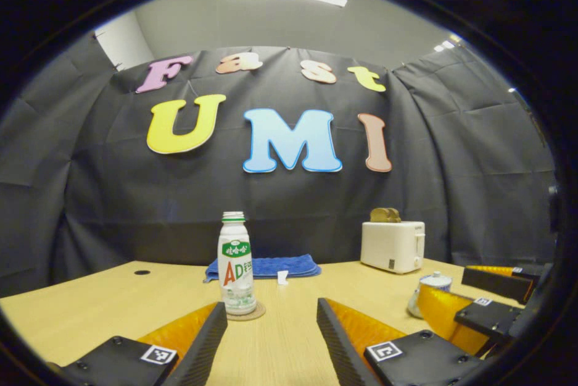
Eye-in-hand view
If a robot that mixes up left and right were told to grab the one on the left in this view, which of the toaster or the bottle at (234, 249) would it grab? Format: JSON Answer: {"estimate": "the toaster"}
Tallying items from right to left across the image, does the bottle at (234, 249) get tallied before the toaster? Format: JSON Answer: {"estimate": "no"}
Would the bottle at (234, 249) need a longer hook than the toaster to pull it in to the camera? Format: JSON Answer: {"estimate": "no"}
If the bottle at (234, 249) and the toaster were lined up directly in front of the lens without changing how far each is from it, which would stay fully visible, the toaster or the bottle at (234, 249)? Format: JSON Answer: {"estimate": "the bottle"}
